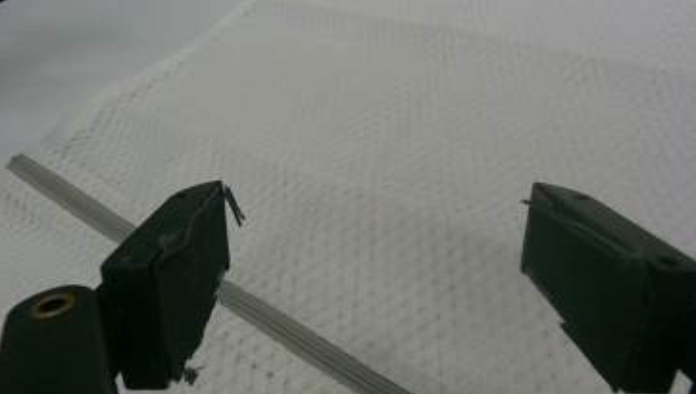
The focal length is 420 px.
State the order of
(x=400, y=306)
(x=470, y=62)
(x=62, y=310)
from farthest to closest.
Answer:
(x=470, y=62)
(x=400, y=306)
(x=62, y=310)

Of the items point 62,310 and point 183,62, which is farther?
point 183,62

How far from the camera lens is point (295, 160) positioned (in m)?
0.228

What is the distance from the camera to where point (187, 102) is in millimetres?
273

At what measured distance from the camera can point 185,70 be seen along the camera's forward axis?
0.298m

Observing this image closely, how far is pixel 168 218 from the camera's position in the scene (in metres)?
0.081

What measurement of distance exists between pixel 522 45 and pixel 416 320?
0.198 metres

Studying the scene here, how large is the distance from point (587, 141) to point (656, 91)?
0.060 metres

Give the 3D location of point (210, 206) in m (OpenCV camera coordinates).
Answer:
(-0.030, 0.002, 0.089)

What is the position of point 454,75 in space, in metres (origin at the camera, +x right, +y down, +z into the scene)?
(0.065, -0.074, 0.255)

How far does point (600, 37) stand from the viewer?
0.874 ft

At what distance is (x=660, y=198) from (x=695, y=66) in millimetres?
111

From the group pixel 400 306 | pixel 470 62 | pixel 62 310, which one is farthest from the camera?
pixel 470 62

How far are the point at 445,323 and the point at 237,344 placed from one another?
0.270 ft

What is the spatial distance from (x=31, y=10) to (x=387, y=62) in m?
0.372

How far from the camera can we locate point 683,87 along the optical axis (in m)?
0.233

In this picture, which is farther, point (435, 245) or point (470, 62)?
point (470, 62)

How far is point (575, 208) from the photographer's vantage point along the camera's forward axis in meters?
0.084

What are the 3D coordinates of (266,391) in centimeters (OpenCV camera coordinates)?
(-3.1, 7.3, 15.7)

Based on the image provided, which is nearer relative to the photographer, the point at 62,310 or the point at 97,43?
the point at 62,310

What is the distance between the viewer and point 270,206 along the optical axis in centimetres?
20.8

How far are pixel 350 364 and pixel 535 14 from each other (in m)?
0.264

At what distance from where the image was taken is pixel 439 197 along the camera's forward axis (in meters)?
0.201
